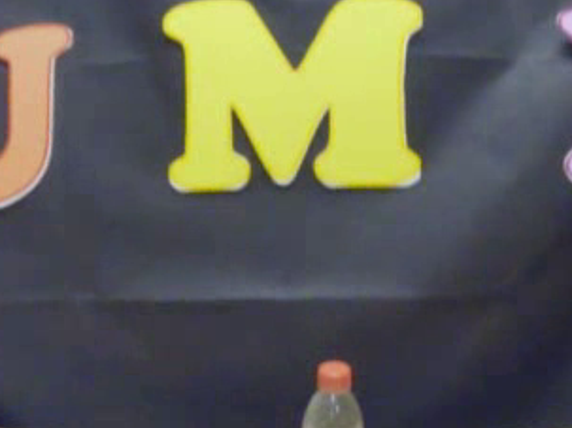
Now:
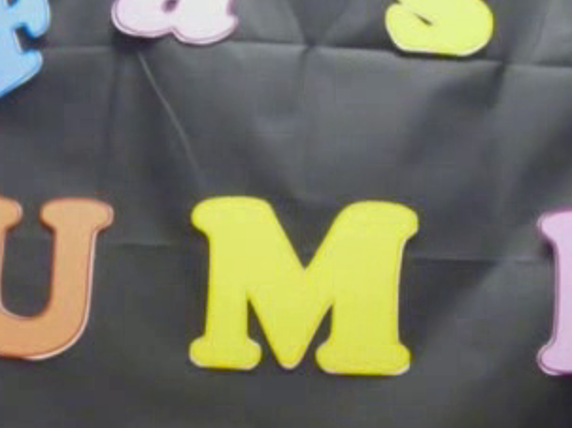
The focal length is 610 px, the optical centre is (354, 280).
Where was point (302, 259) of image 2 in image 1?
[292, 60]
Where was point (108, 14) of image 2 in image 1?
out of view
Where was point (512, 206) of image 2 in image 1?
[527, 4]
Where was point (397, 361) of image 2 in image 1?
[406, 169]
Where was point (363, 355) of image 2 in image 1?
[367, 164]
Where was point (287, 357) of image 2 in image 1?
[281, 172]
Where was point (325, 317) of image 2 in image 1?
[322, 123]
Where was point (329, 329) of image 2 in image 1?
[327, 136]
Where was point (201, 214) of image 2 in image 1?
[172, 20]
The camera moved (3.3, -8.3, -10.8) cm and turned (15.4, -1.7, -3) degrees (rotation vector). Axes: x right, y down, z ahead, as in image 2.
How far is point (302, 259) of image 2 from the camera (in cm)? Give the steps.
Match in image 1: (292, 60)
Lens distortion: too large to triangulate
Depth by eye ≈ 96.2 cm
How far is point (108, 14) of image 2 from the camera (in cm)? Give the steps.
Match in image 1: out of view, so can't triangulate
Depth by eye ≈ 93.4 cm
